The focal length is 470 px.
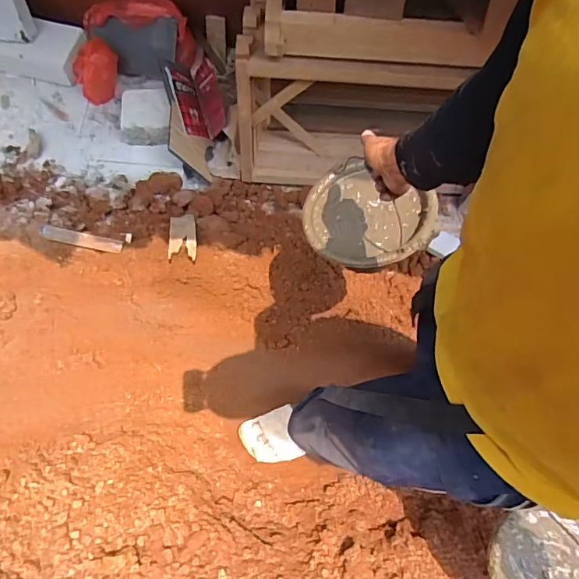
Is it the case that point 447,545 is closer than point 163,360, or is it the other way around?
point 447,545

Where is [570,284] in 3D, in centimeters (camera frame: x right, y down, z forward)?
(13.8, -0.2, 23.2)

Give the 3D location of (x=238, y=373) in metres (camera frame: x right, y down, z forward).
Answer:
(-0.142, 0.236, 1.334)

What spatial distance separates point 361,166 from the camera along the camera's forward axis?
1.01 meters

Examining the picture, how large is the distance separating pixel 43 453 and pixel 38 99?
146.3 centimetres

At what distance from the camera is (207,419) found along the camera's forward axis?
119.3 cm

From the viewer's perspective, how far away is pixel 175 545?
94.0cm

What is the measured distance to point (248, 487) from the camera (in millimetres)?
1131

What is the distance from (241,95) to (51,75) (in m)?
0.87

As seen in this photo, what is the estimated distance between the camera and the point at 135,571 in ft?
2.96

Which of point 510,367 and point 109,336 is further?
point 109,336

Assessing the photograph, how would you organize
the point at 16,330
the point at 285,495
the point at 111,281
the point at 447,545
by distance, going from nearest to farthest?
the point at 447,545
the point at 285,495
the point at 16,330
the point at 111,281

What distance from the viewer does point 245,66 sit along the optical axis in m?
1.42

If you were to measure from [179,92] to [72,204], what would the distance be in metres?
0.58

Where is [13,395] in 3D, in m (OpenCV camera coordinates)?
(-0.678, 0.260, 1.166)

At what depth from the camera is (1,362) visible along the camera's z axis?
1.21 meters

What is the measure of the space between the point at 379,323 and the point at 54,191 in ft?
3.96

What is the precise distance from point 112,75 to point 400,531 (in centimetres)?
182.2

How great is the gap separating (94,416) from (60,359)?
18.5cm

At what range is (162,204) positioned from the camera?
170.2 cm

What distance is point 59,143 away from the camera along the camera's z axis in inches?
70.81

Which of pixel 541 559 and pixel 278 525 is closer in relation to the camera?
pixel 541 559

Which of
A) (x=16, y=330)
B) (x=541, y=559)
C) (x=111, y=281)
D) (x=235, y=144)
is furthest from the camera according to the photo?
(x=235, y=144)
